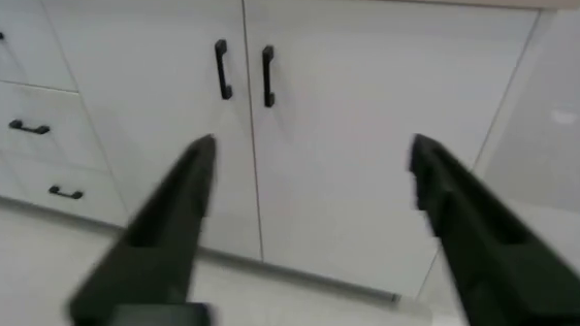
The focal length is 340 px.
Query: Distance from camera: which is greater, the surface at (432, 268) or the surface at (565, 111)?
(A) the surface at (432, 268)
(B) the surface at (565, 111)
Result: B
Query: Distance from camera: which is greater, the surface at (386, 106) or the surface at (259, 321)?
(A) the surface at (259, 321)
(B) the surface at (386, 106)
Result: A
Query: Distance from camera: which is greater, the surface at (364, 275) or the surface at (104, 78)?
(A) the surface at (104, 78)
(B) the surface at (364, 275)
Result: B
